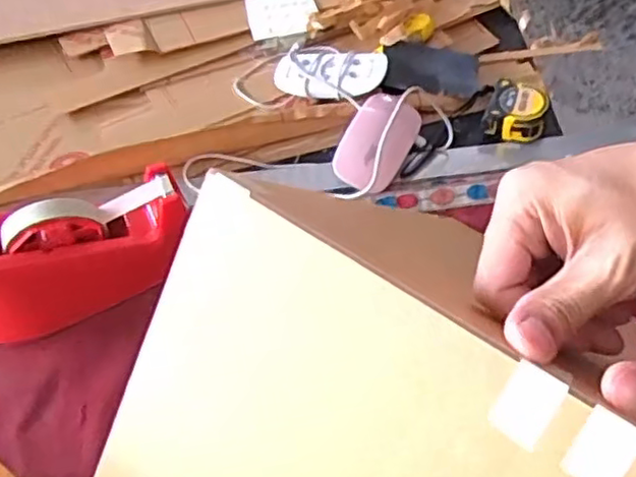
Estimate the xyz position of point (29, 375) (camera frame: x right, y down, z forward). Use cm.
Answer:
(-24.3, 11.6, 58.5)

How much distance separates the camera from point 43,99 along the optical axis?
797 mm

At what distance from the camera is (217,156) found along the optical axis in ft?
2.39

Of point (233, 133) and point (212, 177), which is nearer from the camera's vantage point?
point (212, 177)

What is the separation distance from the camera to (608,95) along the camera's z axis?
1848 millimetres

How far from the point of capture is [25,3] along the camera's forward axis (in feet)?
2.80

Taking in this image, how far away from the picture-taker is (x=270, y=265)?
28.6cm

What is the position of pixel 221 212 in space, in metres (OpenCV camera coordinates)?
(-0.041, -0.011, 0.292)

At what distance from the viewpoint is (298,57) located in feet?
2.57

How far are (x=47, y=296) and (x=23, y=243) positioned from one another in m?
0.05

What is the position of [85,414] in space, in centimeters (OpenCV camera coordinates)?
(-19.2, 14.6, 57.4)

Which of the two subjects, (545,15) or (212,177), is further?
(545,15)

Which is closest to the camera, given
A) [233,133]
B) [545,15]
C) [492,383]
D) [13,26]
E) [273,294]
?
[492,383]

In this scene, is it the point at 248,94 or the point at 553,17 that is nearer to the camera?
the point at 248,94

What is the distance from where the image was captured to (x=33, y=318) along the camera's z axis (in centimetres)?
59.2

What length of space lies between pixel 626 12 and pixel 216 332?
2.26m

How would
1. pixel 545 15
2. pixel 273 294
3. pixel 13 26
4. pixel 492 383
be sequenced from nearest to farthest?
pixel 492 383 → pixel 273 294 → pixel 13 26 → pixel 545 15

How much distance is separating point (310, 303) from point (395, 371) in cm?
4.5

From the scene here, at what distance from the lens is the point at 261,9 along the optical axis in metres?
0.84

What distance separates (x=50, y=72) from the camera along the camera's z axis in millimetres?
817

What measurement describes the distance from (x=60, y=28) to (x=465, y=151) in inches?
20.00

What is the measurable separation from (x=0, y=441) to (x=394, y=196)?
408 mm

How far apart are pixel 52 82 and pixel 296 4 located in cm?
30.8
